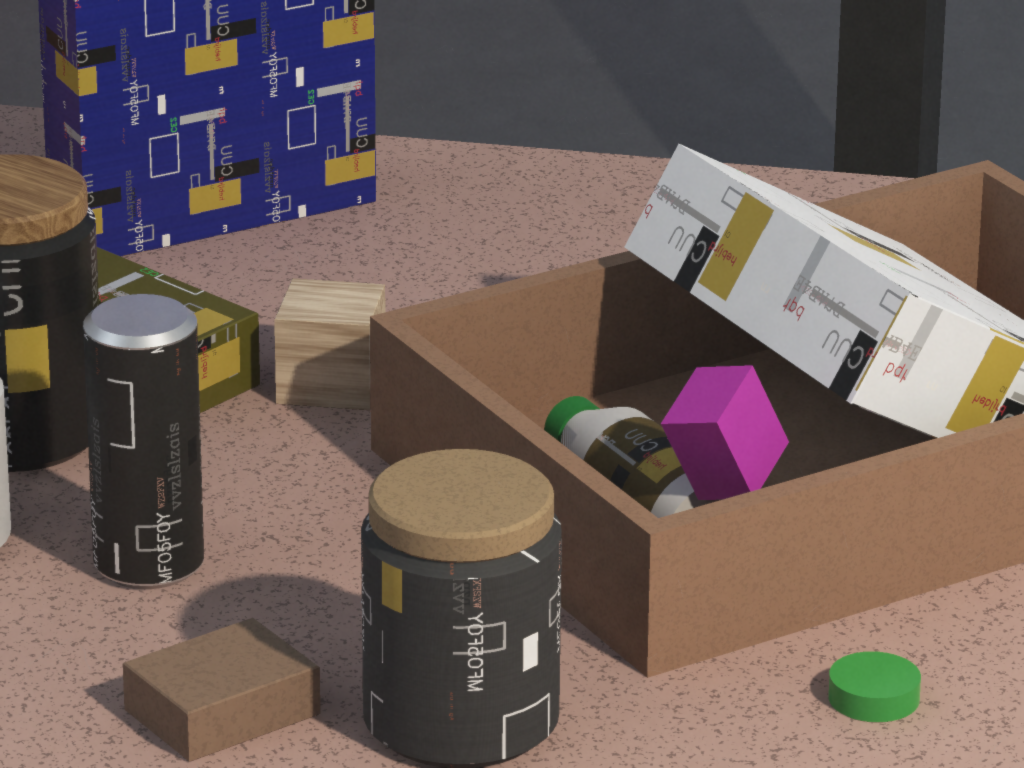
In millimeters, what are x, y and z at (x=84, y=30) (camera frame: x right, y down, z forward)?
(-229, -189, 2331)

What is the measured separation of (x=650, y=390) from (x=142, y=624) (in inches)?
13.44

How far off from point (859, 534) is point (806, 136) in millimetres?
2311

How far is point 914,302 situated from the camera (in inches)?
80.32

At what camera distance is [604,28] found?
4.57 m

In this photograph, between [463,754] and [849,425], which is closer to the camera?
[463,754]

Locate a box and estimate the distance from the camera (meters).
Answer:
[835,298], 2.073 meters

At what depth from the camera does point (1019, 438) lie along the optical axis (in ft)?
6.77

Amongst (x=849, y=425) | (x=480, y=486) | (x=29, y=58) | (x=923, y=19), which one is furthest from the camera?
(x=29, y=58)

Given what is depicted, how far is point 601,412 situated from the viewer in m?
2.12

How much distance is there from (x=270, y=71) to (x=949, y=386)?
501 mm

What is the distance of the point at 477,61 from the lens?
448.7cm

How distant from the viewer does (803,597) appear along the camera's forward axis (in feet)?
6.67

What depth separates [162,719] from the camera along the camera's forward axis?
1943 millimetres

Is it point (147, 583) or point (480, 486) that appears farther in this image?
point (147, 583)

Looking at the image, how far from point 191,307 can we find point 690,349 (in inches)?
10.23

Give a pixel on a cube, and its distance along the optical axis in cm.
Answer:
(325, 343), 222.3 cm

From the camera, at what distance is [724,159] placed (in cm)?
426.9

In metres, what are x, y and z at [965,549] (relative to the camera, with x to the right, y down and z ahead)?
(0.216, 0.079, 2.075)
